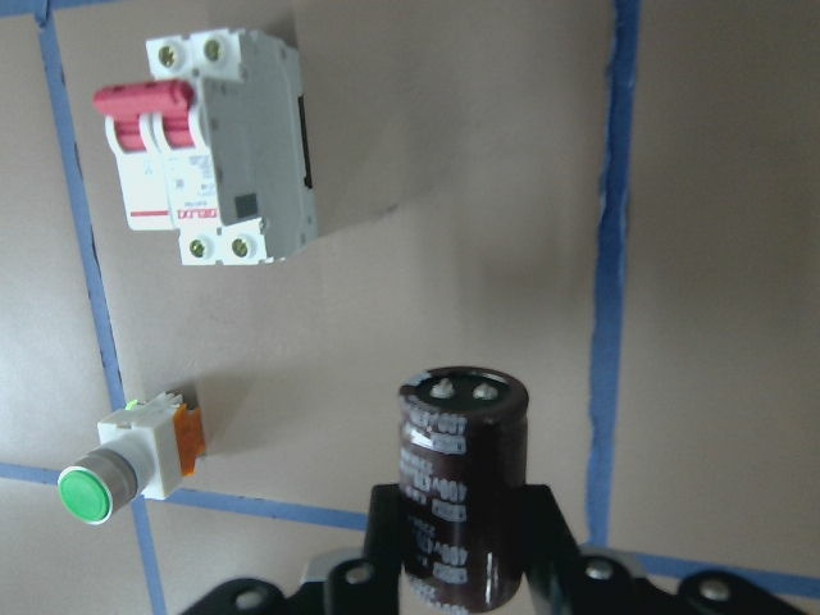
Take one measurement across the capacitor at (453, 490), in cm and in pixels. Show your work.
Actual size ≈ 2.8 cm
Opposite edges: (400, 490), (520, 490)
Size in pixels = 520 - 400 = 120 px
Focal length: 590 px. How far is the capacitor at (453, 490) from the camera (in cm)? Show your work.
Depth = focal length * actual size / size in pixels = 590 * 2.8 / 120 = 13.8 cm
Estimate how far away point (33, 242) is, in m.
0.291
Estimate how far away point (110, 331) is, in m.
0.293
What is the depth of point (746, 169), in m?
0.197
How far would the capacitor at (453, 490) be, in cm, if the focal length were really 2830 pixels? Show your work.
Depth = focal length * actual size / size in pixels = 2830 * 2.8 / 120 = 66.0 cm
